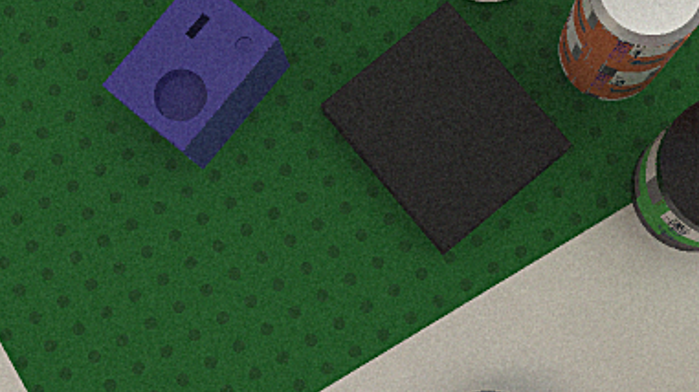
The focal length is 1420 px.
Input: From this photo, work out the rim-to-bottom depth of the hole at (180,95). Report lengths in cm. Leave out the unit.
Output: 1.5
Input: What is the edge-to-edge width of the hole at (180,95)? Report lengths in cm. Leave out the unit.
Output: 2.5
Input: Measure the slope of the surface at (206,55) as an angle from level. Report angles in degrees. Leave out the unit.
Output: 0
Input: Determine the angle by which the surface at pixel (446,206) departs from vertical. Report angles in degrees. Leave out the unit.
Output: 90
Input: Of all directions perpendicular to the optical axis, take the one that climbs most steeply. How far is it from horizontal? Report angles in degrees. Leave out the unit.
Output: 7
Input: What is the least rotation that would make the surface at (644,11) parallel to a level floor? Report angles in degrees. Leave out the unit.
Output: 0
